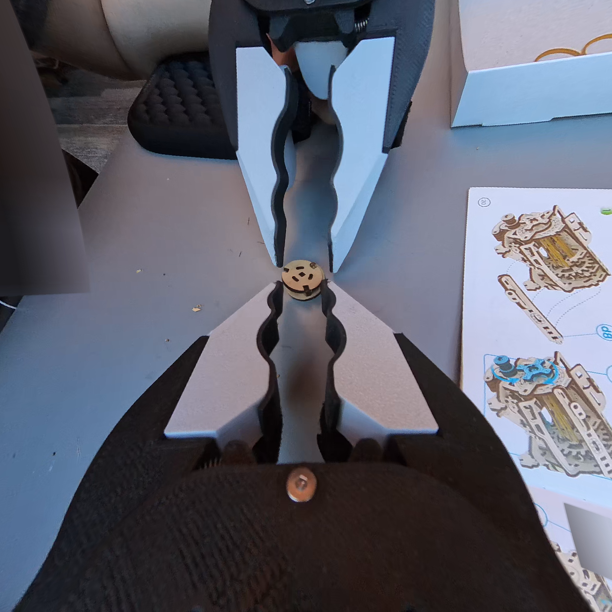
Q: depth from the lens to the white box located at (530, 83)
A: 145mm
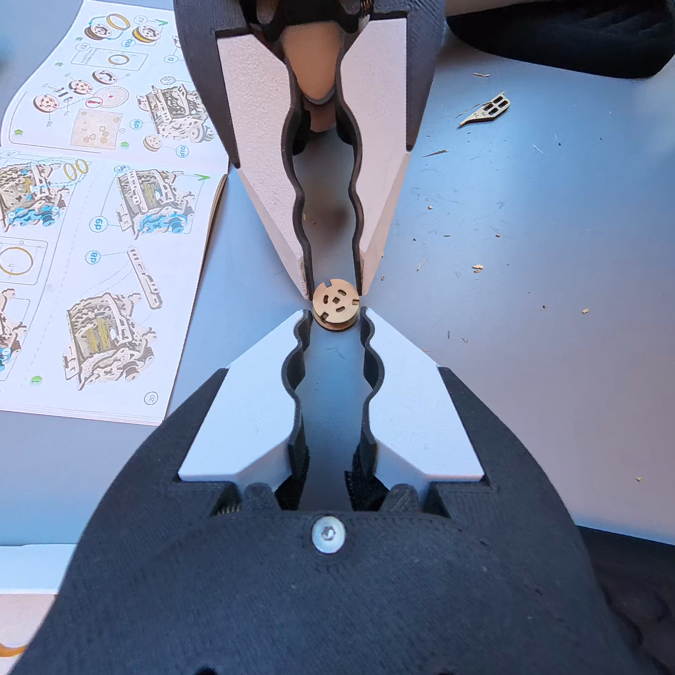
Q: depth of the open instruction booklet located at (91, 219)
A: 162mm
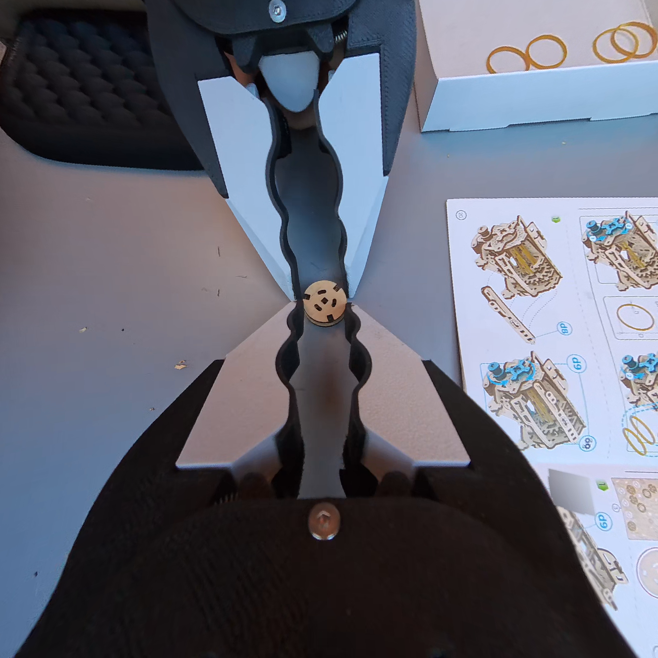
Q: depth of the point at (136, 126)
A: 169mm
